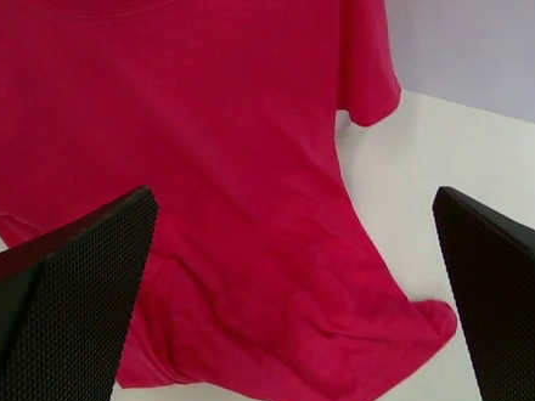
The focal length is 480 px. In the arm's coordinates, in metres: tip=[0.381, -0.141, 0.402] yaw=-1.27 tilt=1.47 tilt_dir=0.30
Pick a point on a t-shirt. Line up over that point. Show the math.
T-shirt: pixel (196, 84)
Going straight down, the gripper lands at: (283, 378)
Offset right in the image ≈ -0.079 m
Offset up in the image ≈ 0.193 m
Image right, in the arm's axes = (cos(yaw), sin(yaw)) = (cos(-1.27), sin(-1.27)) = (0.296, -0.955)
Image up, in the arm's axes = (-sin(yaw), cos(yaw)) = (0.955, 0.296)
Move = offset right * image right + offset up * image up = -0.079 * (0.296, -0.955) + 0.193 * (0.955, 0.296) = (0.161, 0.133) m
Goal = tip + move = (0.381, -0.141) + (0.161, 0.133) = (0.542, -0.008) m
Distance to move = sqrt(0.161^2 + 0.133^2) = 0.209 m
Lined up to begin with (within 0.02 m)? 0.209 >= 0.02, so no
